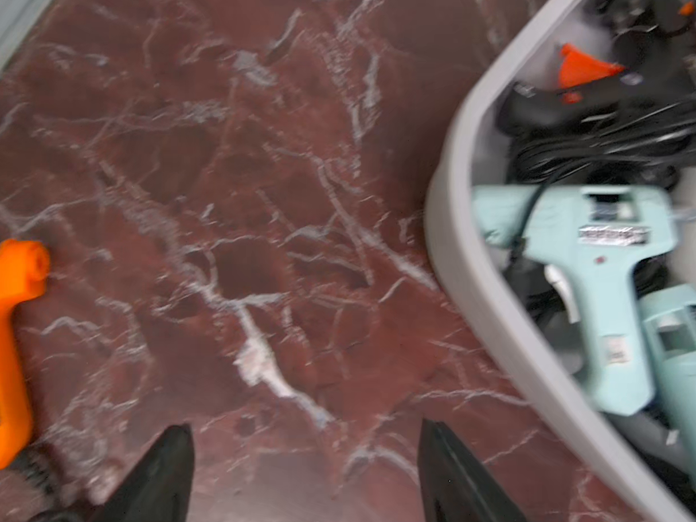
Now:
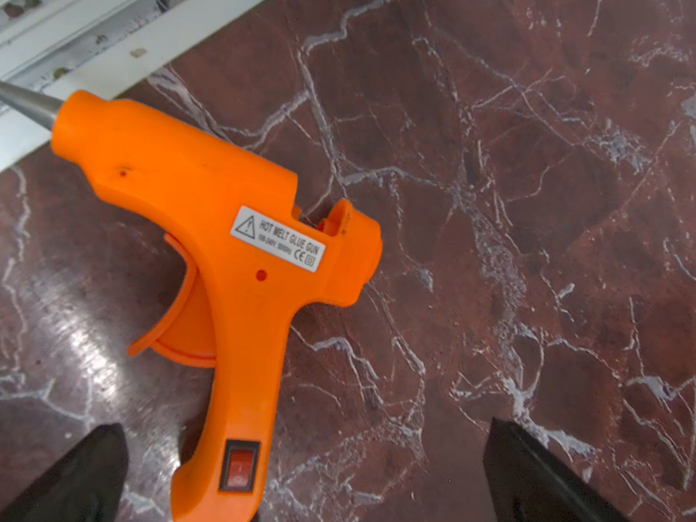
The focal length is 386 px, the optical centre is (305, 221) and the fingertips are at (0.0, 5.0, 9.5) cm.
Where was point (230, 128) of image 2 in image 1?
out of view
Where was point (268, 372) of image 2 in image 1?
out of view
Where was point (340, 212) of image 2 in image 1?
out of view
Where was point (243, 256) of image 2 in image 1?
out of view
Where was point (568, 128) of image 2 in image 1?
[159, 122]
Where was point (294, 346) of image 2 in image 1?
[30, 338]
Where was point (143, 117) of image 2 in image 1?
out of view
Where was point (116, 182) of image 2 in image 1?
out of view
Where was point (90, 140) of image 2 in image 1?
out of view
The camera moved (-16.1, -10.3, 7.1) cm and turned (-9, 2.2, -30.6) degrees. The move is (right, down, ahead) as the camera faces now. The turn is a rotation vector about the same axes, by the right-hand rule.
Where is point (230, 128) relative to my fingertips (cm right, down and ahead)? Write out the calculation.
Match in image 1: out of view, so can't triangulate
Depth by eye ≈ 13.5 cm
Right of the camera ≈ -2.6 cm
Down from the camera ≈ -3.0 cm
Offset = (right, down, depth) - fingertips = (-2.6, -3.0, 13.5) - (0.0, 5.0, 9.5) = (-2.6, -8.0, 4.0) cm
Between the fingers? no
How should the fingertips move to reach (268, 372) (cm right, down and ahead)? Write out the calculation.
Match in image 1: out of view, so can't triangulate
Depth by eye ≈ 11.8 cm
Right of the camera ≈ -1.1 cm
Down from the camera ≈ 4.3 cm
Offset = (right, down, depth) - fingertips = (-1.1, 4.3, 11.8) - (0.0, 5.0, 9.5) = (-1.1, -0.7, 2.3) cm
Between the fingers? no
